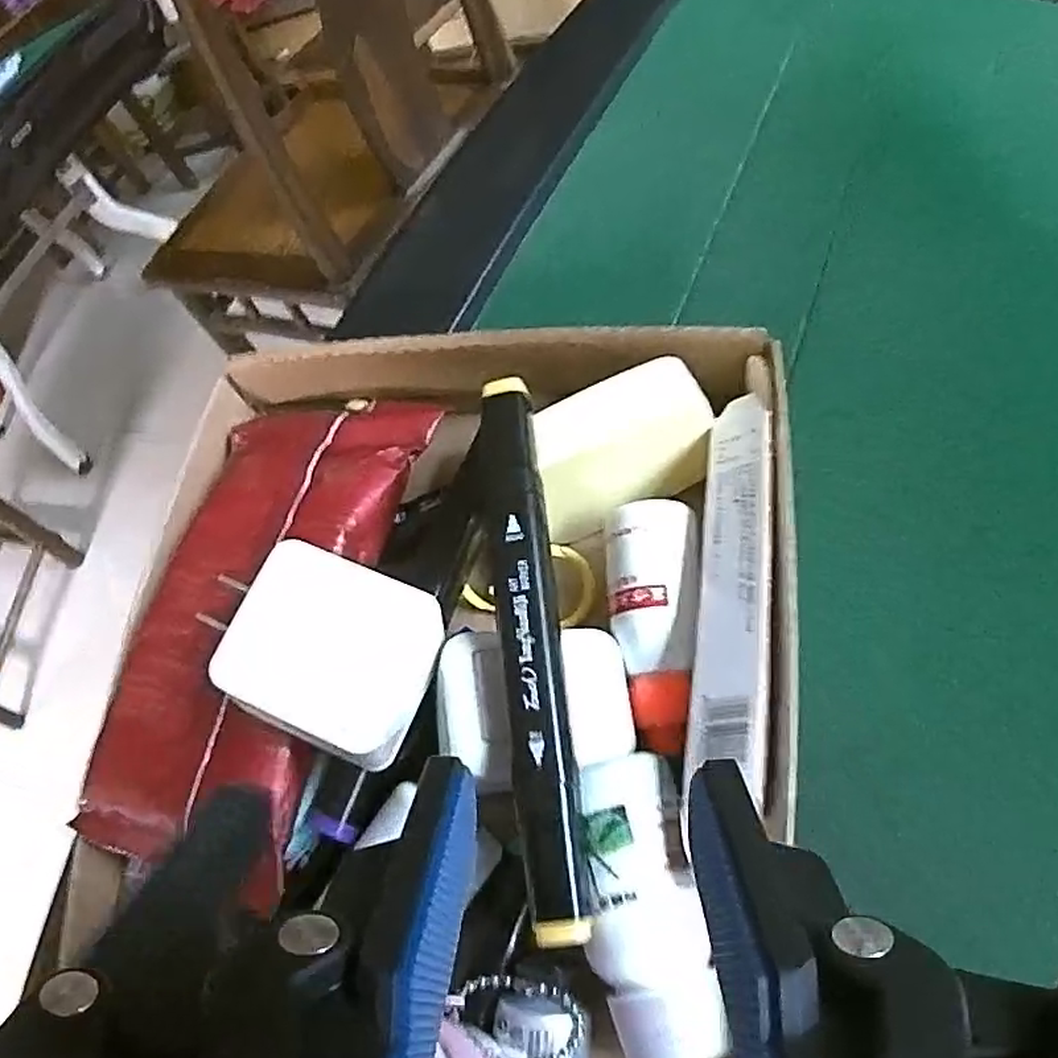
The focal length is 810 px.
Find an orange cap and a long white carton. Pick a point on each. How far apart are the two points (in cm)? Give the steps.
Orange cap: pixel (659, 711), depth ≈ 20.9 cm
Long white carton: pixel (736, 584), depth ≈ 20.2 cm
Offset across the image ≈ 3.8 cm
Depth offset = 20.9 - 20.2 = 0.7 cm
Straight-line distance = √(offset across the image² + depth offset²) = √(3.8² + 0.7²) = 3.9 cm
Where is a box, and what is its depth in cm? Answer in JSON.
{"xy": [766, 505], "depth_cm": 20.7}
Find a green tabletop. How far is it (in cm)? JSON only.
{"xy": [984, 188], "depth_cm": 29.3}
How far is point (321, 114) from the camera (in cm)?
101.6
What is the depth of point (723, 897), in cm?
9.3
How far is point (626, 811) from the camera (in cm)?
18.8
